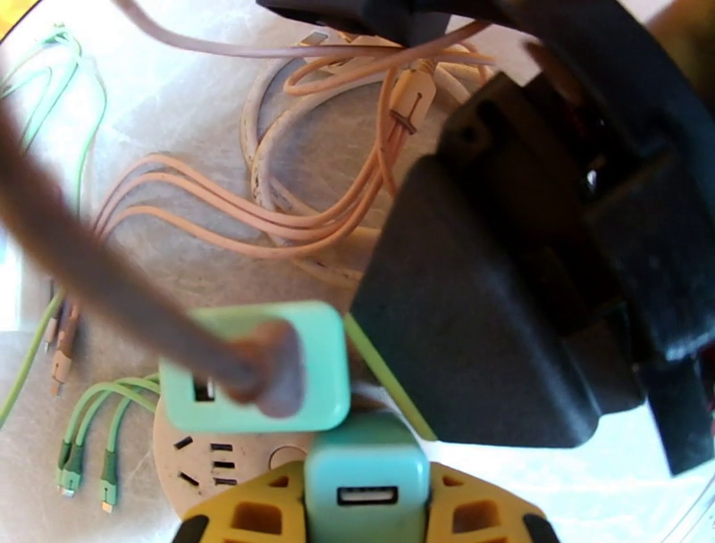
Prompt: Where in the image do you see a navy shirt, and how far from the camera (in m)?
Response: navy shirt not visible

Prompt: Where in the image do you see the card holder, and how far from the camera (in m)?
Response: can't see any card holder

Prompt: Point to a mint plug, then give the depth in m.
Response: x=366, y=464, 0.068 meters

